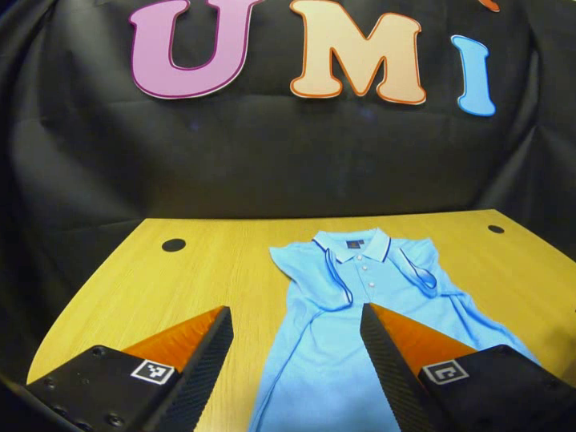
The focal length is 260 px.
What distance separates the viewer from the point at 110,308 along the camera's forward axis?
12.26 inches

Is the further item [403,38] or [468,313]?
[403,38]

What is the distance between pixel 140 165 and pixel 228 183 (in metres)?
0.223

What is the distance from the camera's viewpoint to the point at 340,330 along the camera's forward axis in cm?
29.8

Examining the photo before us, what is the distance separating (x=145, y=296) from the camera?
0.351 meters

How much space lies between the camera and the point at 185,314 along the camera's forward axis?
325 mm

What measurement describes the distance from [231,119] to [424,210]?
56.7 centimetres

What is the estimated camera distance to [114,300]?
329mm

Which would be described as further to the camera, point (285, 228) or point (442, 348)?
point (285, 228)

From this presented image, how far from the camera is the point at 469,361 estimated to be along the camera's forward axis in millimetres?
61

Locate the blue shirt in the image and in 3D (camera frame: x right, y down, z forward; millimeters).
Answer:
(340, 359), at (59, 194, 255)

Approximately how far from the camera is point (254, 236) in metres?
0.539

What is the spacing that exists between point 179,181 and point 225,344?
0.513 metres

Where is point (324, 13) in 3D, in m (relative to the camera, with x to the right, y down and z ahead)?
(0.072, -0.498, 0.384)

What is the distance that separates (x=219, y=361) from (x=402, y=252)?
0.407m

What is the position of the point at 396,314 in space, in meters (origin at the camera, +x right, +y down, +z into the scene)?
(0.059, 0.062, 0.122)

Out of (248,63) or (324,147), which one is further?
(324,147)

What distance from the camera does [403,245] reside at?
47.9cm
